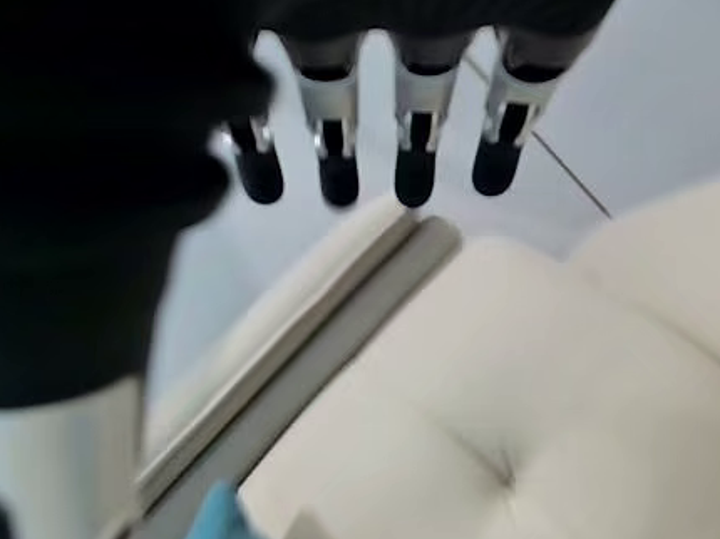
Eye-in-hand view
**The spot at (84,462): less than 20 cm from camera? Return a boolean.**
true

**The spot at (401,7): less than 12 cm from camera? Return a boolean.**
true

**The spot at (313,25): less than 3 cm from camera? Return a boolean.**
false

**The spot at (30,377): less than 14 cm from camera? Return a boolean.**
true

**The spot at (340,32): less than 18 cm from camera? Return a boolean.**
true

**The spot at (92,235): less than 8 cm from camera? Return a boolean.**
true

